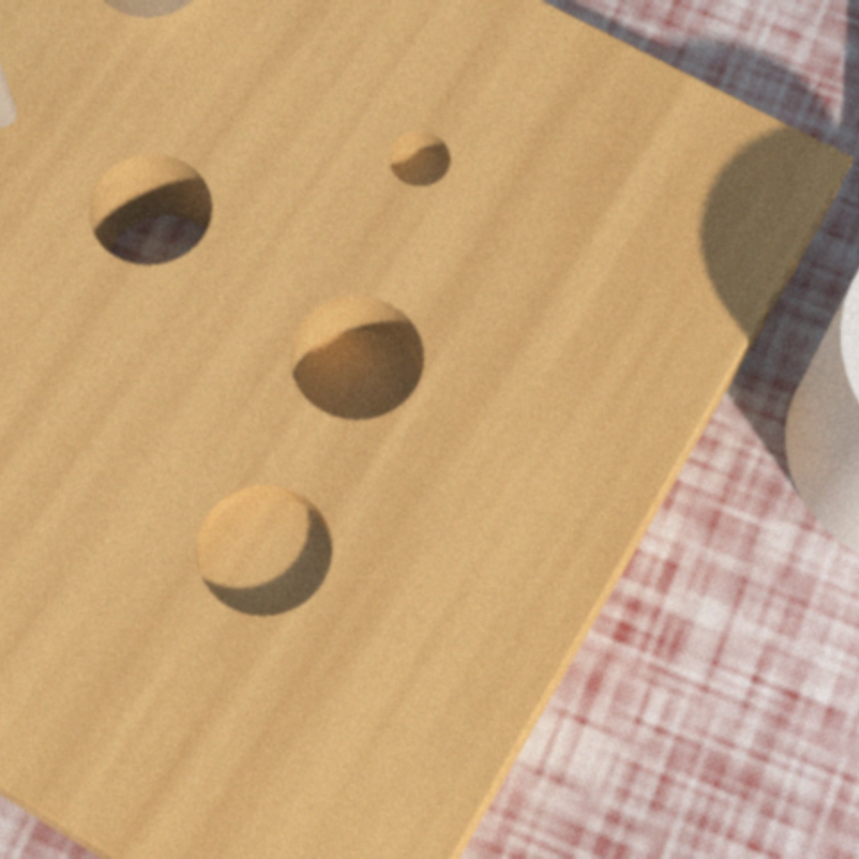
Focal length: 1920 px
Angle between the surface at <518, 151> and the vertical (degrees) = 90 deg
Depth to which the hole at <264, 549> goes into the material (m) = 0.005 meters
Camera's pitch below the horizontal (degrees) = 70 deg
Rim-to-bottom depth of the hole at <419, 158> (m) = 0.006 meters
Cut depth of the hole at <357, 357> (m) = 0.013 meters
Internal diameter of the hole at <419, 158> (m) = 0.010 meters
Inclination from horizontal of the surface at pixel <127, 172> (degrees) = 90 deg
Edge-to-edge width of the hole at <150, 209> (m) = 0.019 meters
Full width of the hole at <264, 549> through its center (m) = 0.020 meters
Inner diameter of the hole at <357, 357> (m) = 0.020 meters
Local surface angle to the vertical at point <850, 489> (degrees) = 1 deg
